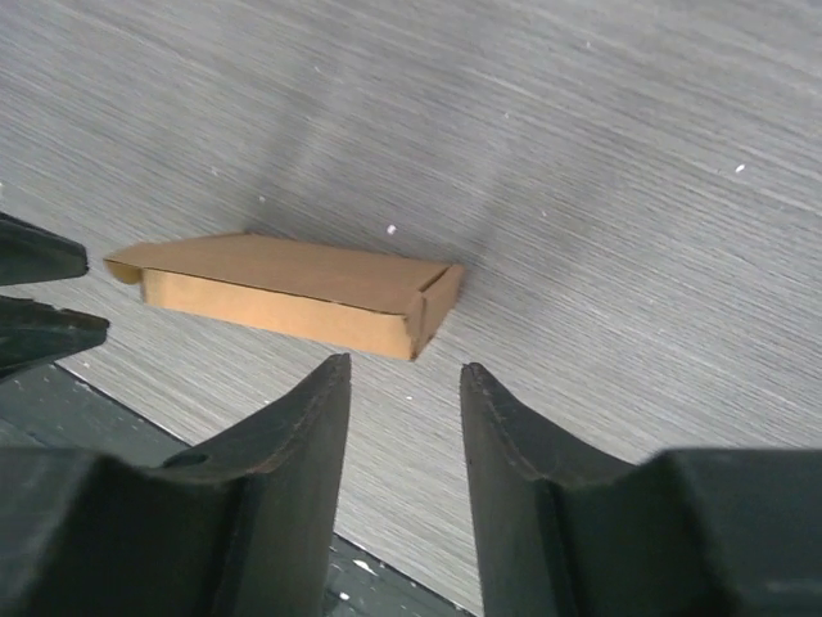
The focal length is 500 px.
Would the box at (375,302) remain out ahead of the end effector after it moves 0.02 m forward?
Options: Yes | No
Yes
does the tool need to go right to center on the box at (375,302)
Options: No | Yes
No
